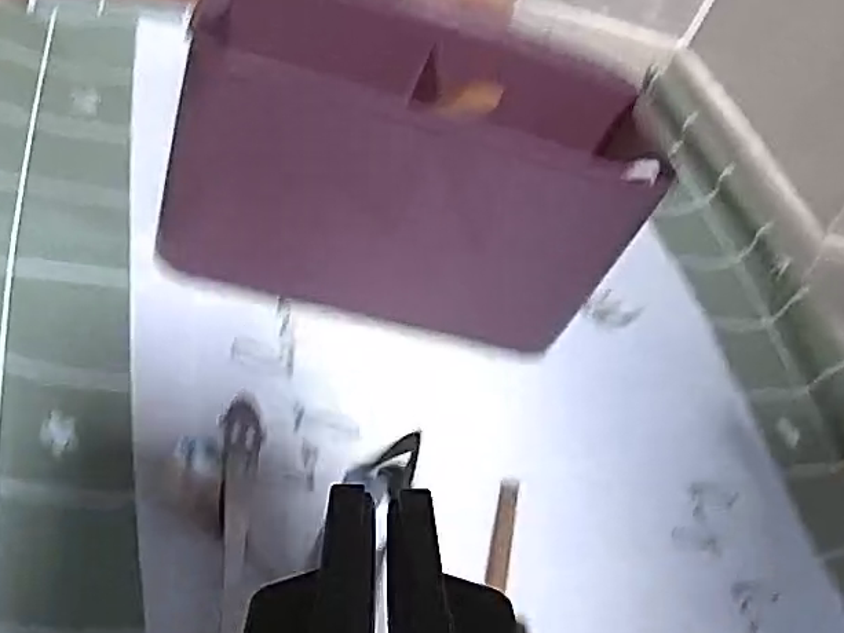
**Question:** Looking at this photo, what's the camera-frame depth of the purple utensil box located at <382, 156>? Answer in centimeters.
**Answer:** ~29.5cm.

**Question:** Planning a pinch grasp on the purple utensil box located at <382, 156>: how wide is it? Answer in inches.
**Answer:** ~7.1in.

